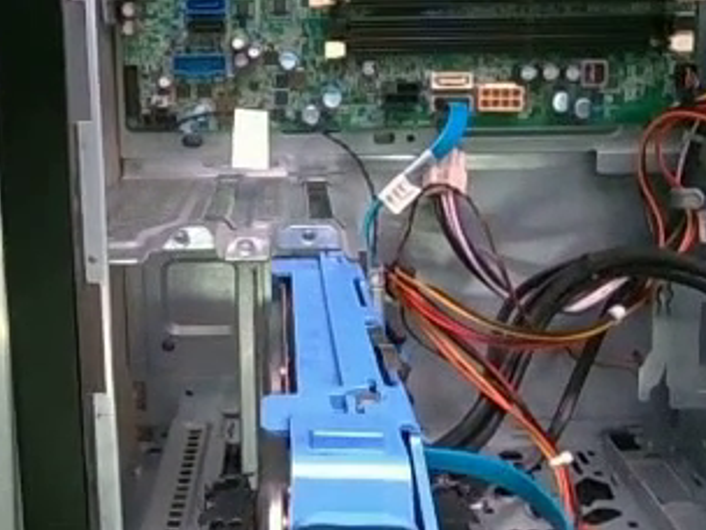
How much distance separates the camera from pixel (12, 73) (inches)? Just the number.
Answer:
9
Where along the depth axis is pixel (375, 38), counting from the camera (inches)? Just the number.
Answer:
15
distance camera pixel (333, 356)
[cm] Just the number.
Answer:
17
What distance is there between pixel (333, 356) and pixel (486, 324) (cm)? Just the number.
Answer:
19
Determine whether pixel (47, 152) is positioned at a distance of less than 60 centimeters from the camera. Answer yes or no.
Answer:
Yes
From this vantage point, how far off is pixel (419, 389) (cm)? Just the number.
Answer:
44
